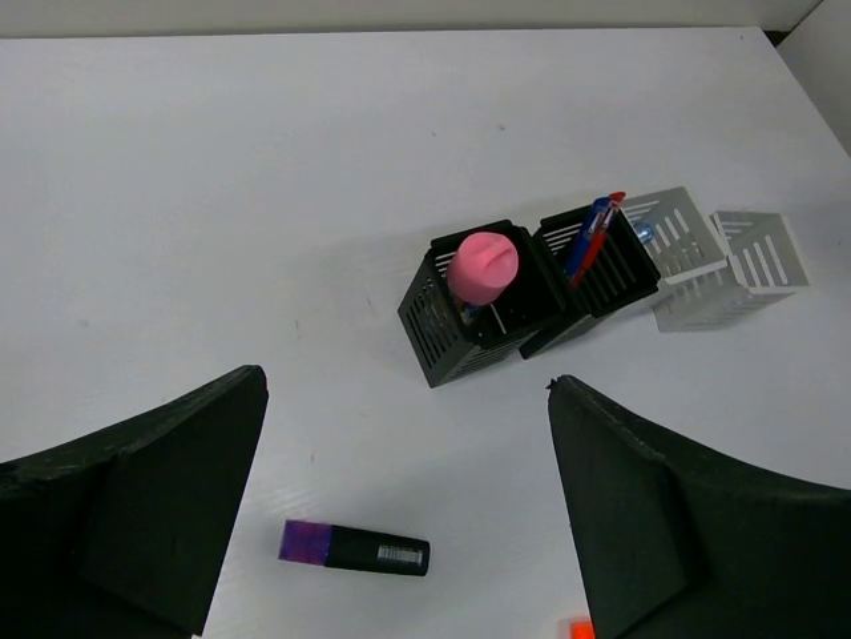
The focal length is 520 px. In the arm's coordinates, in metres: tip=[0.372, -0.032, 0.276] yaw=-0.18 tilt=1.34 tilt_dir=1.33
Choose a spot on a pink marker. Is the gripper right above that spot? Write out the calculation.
Pink marker: pixel (486, 262)
Where the gripper would land: (327, 497)
Error right in the picture: about 0.077 m
Error up in the picture: about 0.130 m
Picture right, in the arm's axes = (cos(yaw), sin(yaw)) = (cos(-0.18), sin(-0.18)) = (0.984, -0.179)
Picture up, in the arm's axes = (-sin(yaw), cos(yaw)) = (0.179, 0.984)
Move = error right * picture right + error up * picture up = 0.077 * (0.984, -0.179) + 0.130 * (0.179, 0.984) = (0.099, 0.114) m
New position = tip + move = (0.372, -0.032) + (0.099, 0.114) = (0.471, 0.082) m
Distance to move = sqrt(0.099^2 + 0.114^2) = 0.151 m
Lined up (within 0.02 m)? 0.151 >= 0.02, so no
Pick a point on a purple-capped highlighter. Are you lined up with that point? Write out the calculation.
Purple-capped highlighter: pixel (321, 545)
Where the gripper would land: (327, 497)
Error right in the picture: about -0.002 m
Error up in the picture: about -0.033 m
Picture right, in the arm's axes = (cos(yaw), sin(yaw)) = (cos(-0.18), sin(-0.18)) = (0.984, -0.179)
Picture up, in the arm's axes = (-sin(yaw), cos(yaw)) = (0.179, 0.984)
Move = error right * picture right + error up * picture up = -0.002 * (0.984, -0.179) + (-0.033) * (0.179, 0.984) = (-0.008, -0.032) m
New position = tip + move = (0.372, -0.032) + (-0.008, -0.032) = (0.364, -0.064) m
Distance to move = sqrt((-0.008)^2 + (-0.032)^2) = 0.033 m
Lined up (within 0.02 m)? 0.033 >= 0.02, so no
